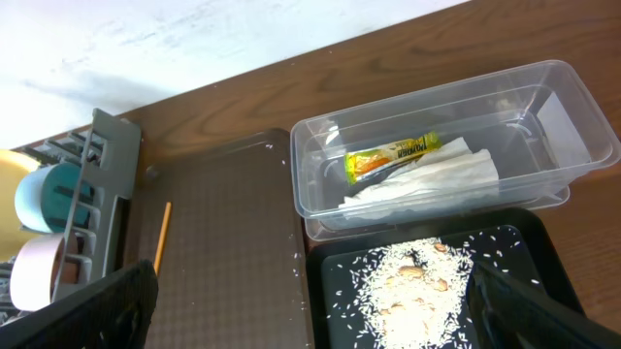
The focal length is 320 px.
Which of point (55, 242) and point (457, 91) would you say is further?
point (55, 242)

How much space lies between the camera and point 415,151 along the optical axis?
1.391 feet

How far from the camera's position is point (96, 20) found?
489 mm

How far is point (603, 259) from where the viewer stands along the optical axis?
1.096 feet

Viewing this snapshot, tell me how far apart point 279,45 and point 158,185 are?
13.14 inches

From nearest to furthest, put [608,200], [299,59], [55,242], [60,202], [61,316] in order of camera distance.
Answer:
[61,316]
[608,200]
[55,242]
[60,202]
[299,59]

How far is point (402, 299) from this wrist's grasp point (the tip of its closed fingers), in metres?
0.321

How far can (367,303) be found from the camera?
0.383m

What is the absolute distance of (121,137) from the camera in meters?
0.580

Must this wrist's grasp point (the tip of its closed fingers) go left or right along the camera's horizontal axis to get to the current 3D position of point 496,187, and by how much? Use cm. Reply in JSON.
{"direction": "right", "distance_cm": 20.2}

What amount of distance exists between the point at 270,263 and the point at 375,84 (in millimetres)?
325

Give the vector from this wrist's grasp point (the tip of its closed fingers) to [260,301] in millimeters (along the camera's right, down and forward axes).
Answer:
(-63, 139, 329)

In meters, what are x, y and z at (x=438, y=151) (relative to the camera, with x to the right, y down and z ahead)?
(0.174, -0.028, 0.418)

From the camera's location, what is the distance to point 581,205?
0.360 metres

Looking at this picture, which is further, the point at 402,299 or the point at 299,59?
the point at 299,59

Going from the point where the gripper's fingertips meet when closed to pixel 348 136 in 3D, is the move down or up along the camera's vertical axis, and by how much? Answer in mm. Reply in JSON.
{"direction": "up", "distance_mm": 86}

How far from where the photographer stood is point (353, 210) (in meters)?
0.371

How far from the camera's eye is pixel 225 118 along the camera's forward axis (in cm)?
58.1

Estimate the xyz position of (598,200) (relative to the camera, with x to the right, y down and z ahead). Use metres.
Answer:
(0.333, 0.031, 0.357)

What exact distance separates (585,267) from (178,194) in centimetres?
56.3

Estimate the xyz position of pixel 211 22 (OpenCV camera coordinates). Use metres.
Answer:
(-0.158, -0.247, 0.514)

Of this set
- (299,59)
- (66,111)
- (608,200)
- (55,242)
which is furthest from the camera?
(66,111)

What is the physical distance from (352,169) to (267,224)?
0.493 ft

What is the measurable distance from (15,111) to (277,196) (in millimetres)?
592

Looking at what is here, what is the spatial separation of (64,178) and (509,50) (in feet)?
2.341

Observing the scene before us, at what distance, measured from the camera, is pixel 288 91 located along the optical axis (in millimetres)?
563

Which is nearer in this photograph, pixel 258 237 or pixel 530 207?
pixel 530 207
